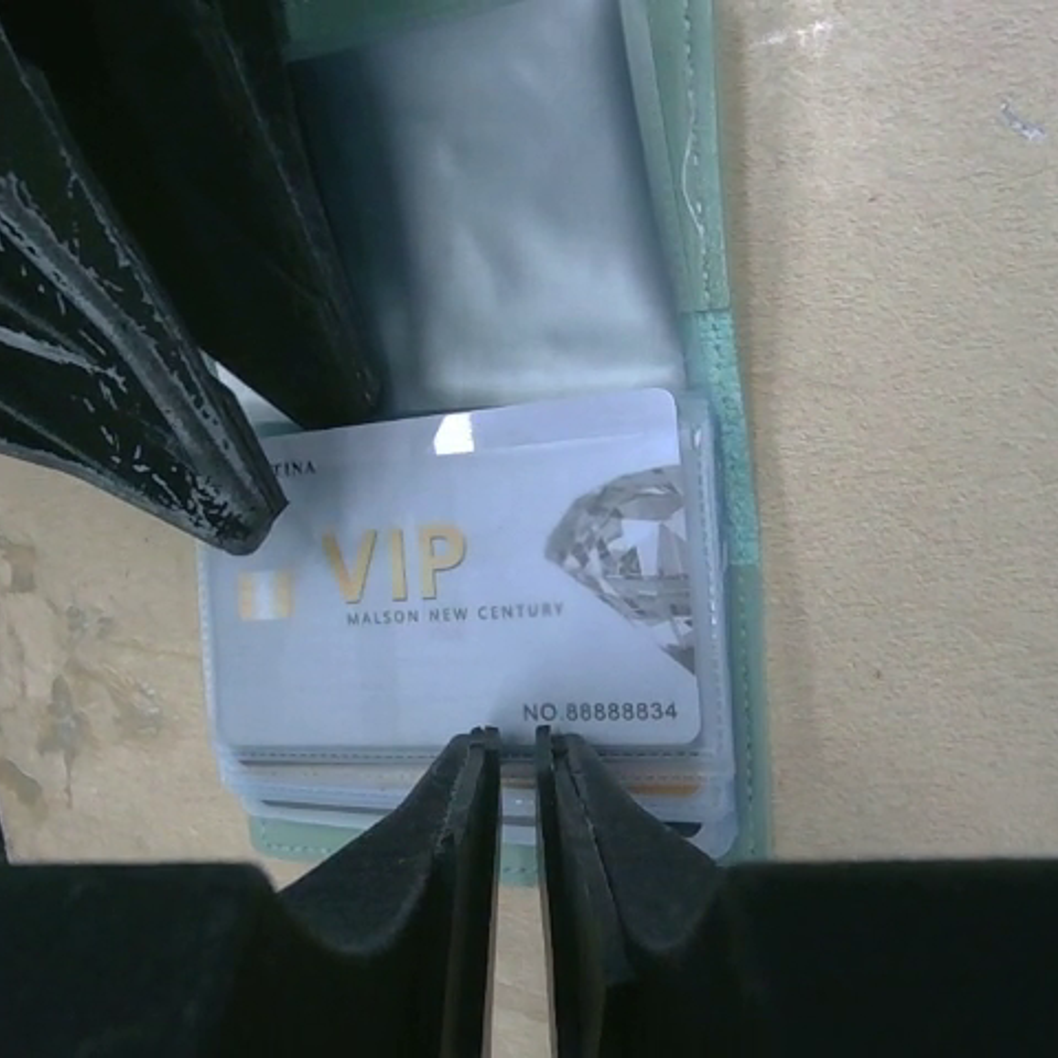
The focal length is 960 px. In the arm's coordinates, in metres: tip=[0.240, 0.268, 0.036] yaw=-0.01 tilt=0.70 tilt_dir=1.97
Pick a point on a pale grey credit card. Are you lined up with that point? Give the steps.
Pale grey credit card: pixel (459, 594)
Going straight down, the gripper lands at: (572, 719)
Offset right in the image ≈ -0.012 m
Offset up in the image ≈ 0.026 m
Image right, in the arm's axes = (cos(yaw), sin(yaw)) = (cos(-0.01), sin(-0.01)) = (1.000, -0.010)
Image up, in the arm's axes = (-sin(yaw), cos(yaw)) = (0.010, 1.000)
Move = offset right × image right + offset up × image up = -0.012 × (1.000, -0.010) + 0.026 × (0.010, 1.000) = (-0.012, 0.026) m
New position = tip + move = (0.240, 0.268) + (-0.012, 0.026) = (0.228, 0.294) m
Length of the move = √((-0.012)² + 0.026²) = 0.029 m
Lined up (within 0.02 m)? 0.029 ≥ 0.02, so no
